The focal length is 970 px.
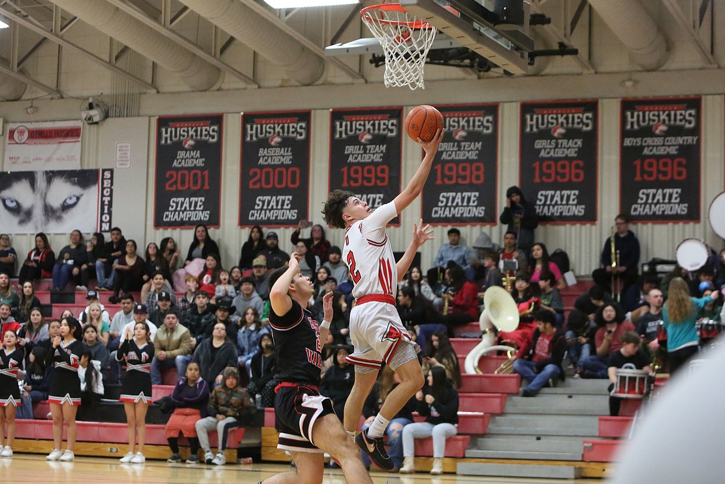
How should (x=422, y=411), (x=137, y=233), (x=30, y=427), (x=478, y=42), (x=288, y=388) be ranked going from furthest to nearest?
(x=137, y=233), (x=30, y=427), (x=422, y=411), (x=478, y=42), (x=288, y=388)

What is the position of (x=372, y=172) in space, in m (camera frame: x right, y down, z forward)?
(0.21, -1.43, 19.82)

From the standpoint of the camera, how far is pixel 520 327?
1505cm

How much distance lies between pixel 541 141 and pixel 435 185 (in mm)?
2253

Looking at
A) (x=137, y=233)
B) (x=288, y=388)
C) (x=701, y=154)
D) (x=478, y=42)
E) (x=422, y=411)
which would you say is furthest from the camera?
(x=137, y=233)

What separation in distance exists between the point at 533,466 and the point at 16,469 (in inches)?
251

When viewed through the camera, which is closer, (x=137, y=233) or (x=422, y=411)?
(x=422, y=411)

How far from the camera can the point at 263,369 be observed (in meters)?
14.3

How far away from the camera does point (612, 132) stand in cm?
1846

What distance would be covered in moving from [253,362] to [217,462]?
173cm

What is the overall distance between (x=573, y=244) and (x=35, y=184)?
39.7 feet

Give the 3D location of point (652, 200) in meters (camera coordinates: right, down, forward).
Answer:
(5.44, -0.78, 18.10)

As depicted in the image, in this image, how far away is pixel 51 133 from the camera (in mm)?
22173

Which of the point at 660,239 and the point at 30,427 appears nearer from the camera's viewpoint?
the point at 30,427

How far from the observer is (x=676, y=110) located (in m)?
18.1

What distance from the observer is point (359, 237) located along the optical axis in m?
6.91

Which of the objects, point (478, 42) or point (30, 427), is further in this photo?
point (30, 427)

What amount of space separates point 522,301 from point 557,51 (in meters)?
4.33

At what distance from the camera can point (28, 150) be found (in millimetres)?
22285

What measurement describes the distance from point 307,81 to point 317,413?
49.4 feet

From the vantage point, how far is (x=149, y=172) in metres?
21.4

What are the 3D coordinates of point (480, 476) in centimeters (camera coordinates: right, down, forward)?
(145, 288, 1185)

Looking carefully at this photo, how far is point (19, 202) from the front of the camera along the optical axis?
22.1m
